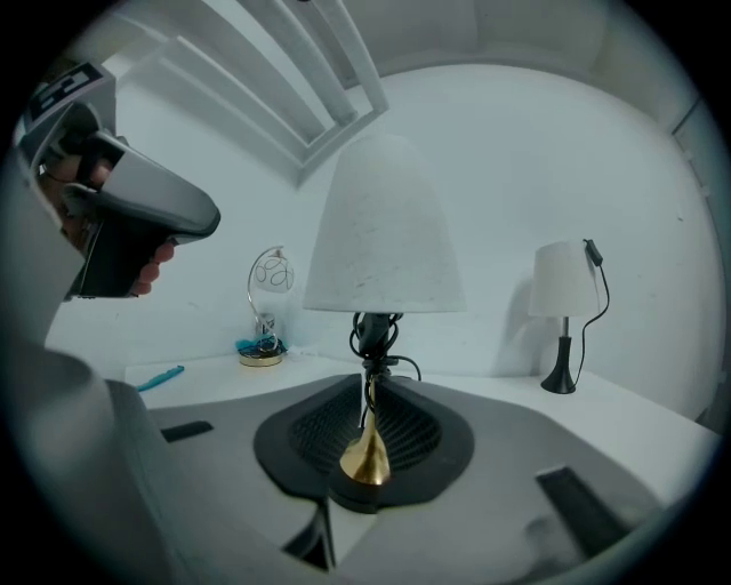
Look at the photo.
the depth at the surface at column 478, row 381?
42.4 cm
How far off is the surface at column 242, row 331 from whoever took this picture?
58.9 cm
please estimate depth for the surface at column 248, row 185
59.2 cm
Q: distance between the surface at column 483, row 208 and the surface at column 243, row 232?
90.1 cm
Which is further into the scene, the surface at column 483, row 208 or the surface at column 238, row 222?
The surface at column 238, row 222
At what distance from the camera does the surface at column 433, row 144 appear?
56.7 cm
